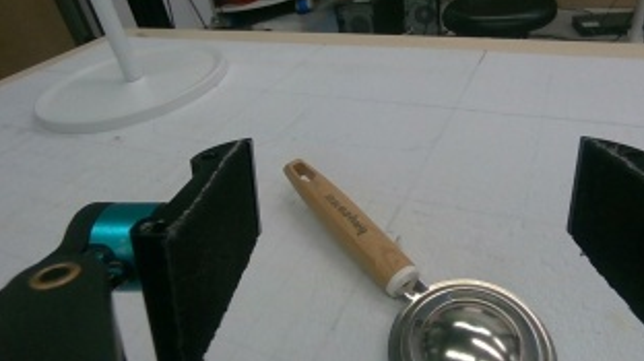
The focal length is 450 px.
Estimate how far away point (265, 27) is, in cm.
307.8
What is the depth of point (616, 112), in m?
0.354
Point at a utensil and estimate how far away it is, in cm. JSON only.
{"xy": [469, 339], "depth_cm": 20.2}
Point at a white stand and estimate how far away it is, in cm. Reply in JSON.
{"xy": [131, 87], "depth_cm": 50.0}
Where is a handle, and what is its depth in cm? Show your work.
Pixel: (360, 236)
Opposite edges: (336, 238), (363, 212)
Span in pixels = √((363 − 336)² + (238 − 212)²) = 37 px
Actual span ≈ 2.1 cm
Distance = focal length × actual span ÷ span in pixels = 450 × 2.1 ÷ 37 = 25.5 cm
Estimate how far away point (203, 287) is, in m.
0.074
